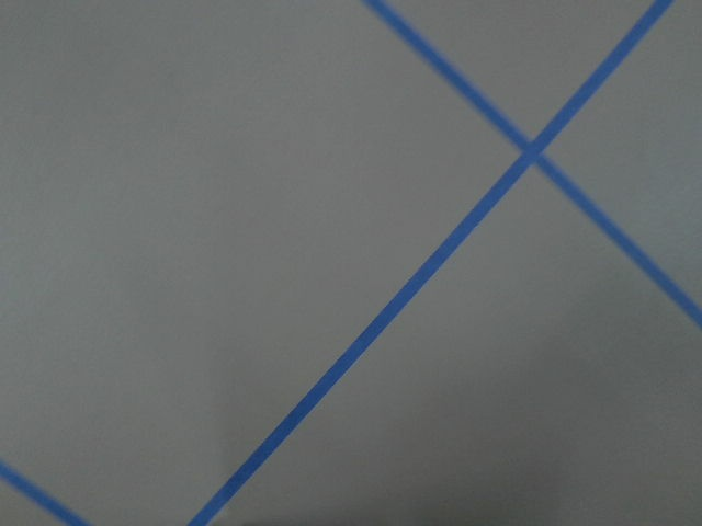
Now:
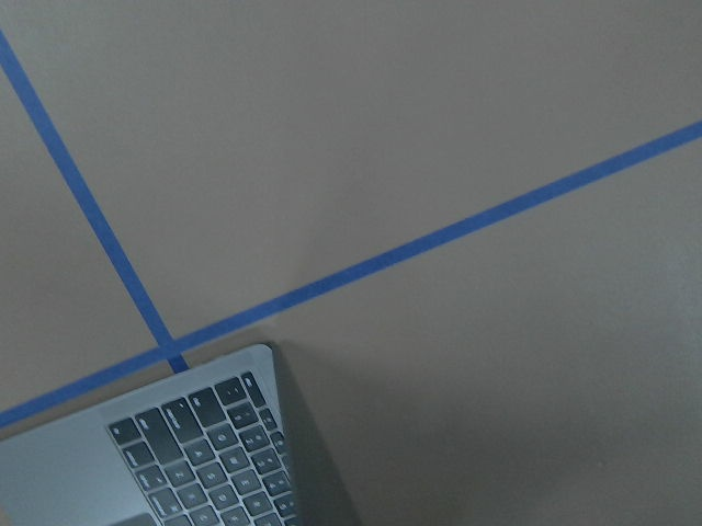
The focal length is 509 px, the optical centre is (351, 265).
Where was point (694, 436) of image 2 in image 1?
out of view
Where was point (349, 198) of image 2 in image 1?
[287, 336]
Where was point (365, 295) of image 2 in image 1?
[336, 413]
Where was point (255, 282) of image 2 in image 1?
[233, 439]
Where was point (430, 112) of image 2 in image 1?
[327, 237]
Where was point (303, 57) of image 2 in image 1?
[200, 236]
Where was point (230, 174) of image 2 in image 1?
[176, 355]
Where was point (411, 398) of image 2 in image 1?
[417, 490]
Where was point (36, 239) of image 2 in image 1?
[31, 472]
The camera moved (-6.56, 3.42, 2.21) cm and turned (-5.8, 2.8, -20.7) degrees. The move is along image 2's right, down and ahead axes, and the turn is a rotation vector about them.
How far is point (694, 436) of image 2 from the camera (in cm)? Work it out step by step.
Same point in image 1: out of view, so can't triangulate
Estimated depth ≈ 37.1 cm
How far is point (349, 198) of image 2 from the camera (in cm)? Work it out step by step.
Same point in image 1: (287, 336)
Lens distortion: small
Without the rotation = (287, 336) rotated by (5.8, -2.8, 20.7) degrees = (251, 254)
Shift in x = 251 - 349 = -98 px
Pixels from centre = 251 - 351 = -100 px
Depth = (focal length × move right - pixels from centre × move ahead) / shift = (509 × (-6.56) - (-100) × 2.21) / (-98) = (-3339.04 - (-221)) / (-98) = -3118.04 / (-98) = 31.8 cm
